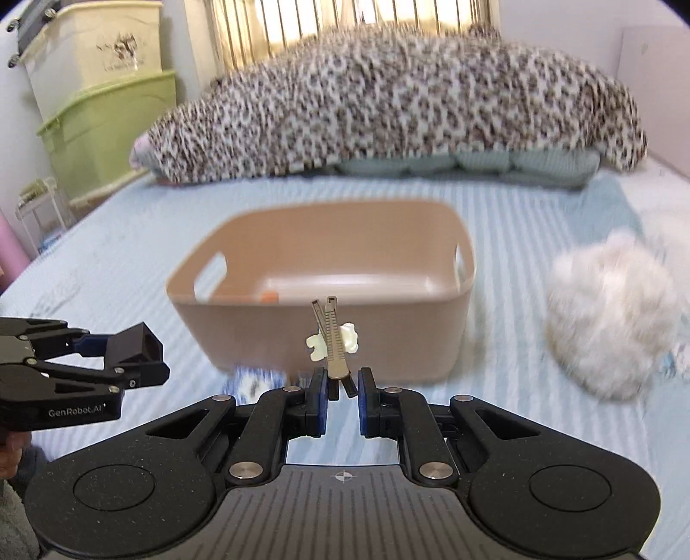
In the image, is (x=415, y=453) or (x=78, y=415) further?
(x=78, y=415)

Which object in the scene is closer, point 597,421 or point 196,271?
point 597,421

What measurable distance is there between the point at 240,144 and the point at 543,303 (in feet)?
2.62

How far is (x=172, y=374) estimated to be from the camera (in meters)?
0.34

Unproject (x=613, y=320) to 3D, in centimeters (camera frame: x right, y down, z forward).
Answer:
(24.5, 1.6, 21.6)

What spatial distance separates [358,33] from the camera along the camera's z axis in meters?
1.06

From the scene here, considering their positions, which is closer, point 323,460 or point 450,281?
point 323,460

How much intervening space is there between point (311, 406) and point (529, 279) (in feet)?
1.33

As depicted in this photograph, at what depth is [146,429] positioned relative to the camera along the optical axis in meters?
0.07

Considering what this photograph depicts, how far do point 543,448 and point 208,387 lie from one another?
0.34 metres

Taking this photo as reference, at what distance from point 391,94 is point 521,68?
306 mm

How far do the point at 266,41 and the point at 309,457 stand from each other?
2.27 meters

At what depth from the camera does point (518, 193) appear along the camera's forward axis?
607 millimetres

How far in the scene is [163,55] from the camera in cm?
108.2

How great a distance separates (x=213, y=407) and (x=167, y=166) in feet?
3.38

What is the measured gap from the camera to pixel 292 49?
1.21 m

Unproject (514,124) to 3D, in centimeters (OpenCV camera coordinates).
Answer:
(36.8, -38.5, 54.5)

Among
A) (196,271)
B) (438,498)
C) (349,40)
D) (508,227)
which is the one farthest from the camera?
(349,40)

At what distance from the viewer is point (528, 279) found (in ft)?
1.28

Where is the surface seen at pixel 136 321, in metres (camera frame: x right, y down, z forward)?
(-0.318, 0.028, 0.423)

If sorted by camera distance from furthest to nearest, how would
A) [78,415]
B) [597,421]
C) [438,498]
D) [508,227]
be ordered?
[508,227] → [597,421] → [78,415] → [438,498]

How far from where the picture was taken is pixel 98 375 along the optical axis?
0.448 feet

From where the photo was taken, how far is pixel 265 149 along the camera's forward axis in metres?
0.75
